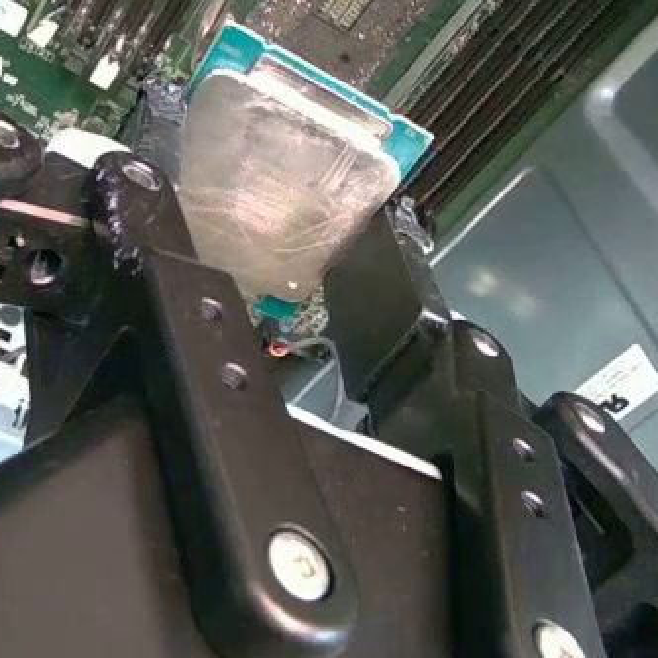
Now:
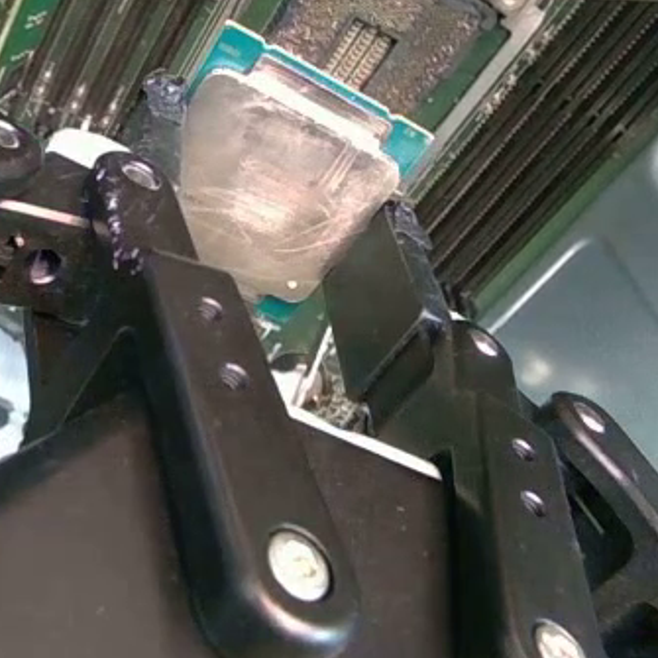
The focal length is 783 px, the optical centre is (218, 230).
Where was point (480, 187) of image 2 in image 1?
[445, 118]
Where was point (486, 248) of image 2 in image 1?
[447, 173]
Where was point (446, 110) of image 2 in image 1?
[420, 50]
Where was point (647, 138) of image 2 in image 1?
[583, 83]
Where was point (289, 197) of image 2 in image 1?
moved
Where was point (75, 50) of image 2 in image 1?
out of view
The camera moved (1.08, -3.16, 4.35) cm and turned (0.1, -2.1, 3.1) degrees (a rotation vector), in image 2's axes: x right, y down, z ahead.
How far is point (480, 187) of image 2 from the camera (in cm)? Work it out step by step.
Match in image 1: (445, 118)
Lens distortion: small
Corrected for the turn = (445, 118) rotated by (-0.1, 2.1, -3.1) degrees = (470, 105)
Shift in y = 105 - 187 = -82 px
Pixels from centre = 105 - 230 = -125 px
Depth = (focal length * move down - pixels from centre * move ahead) / shift = (783 * (-3.16) - (-125) * 4.35) / (-82) = (-2474.28 - (-543.75)) / (-82) = -1930.53 / (-82) = 23.5 cm
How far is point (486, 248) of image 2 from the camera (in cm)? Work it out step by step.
Match in image 1: (447, 173)
Lens distortion: small
Corrected for the turn = (447, 173) rotated by (-0.1, 2.1, -3.1) degrees = (475, 161)
Shift in y = 161 - 248 = -87 px
Pixels from centre = 161 - 230 = -69 px
Depth = (focal length * move down - pixels from centre * move ahead) / shift = (783 * (-3.16) - (-69) * 4.35) / (-87) = (-2474.28 - (-300.15)) / (-87) = -2174.13 / (-87) = 25.0 cm
